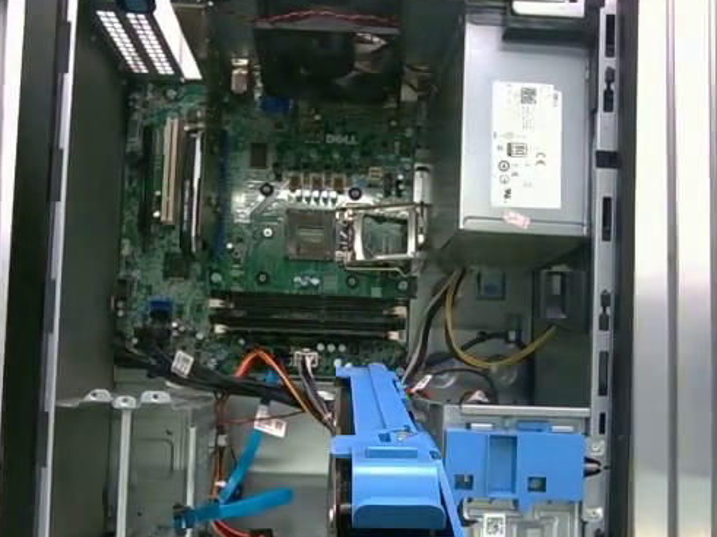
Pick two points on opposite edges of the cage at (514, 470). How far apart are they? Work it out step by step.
True size ≈ 4.1 cm
Edges: (514, 429), (514, 501)
Apparent size = 501 − 429 = 72 px
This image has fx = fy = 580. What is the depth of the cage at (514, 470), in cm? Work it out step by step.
Distance from the camera = focal length × true size / apparent size = 580 × 4.1 / 72 = 33.0 cm
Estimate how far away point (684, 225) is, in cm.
52.0
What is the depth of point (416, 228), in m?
0.47
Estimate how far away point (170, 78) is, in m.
0.48
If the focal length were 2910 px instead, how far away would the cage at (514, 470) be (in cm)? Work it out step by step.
Distance from the camera = focal length × true size / apparent size = 2910 × 4.1 / 72 = 165.7 cm
